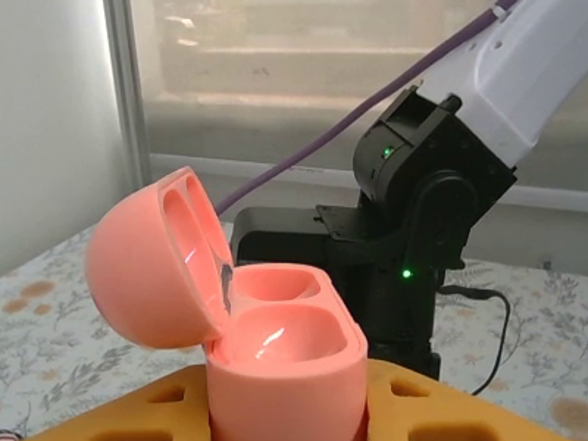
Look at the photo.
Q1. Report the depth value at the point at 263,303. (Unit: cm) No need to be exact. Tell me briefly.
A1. Maybe 8 cm.

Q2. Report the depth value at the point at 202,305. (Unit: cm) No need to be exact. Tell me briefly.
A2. Maybe 7 cm.

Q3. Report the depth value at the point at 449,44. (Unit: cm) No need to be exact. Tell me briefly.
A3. Maybe 34 cm.

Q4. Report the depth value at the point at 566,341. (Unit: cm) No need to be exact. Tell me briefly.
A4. Maybe 59 cm.

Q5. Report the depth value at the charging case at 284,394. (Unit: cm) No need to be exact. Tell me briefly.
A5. Maybe 7 cm.

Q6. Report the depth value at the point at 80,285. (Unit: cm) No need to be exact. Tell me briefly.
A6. Maybe 73 cm.

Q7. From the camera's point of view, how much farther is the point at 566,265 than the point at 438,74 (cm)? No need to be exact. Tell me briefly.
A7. Around 50 cm deeper.

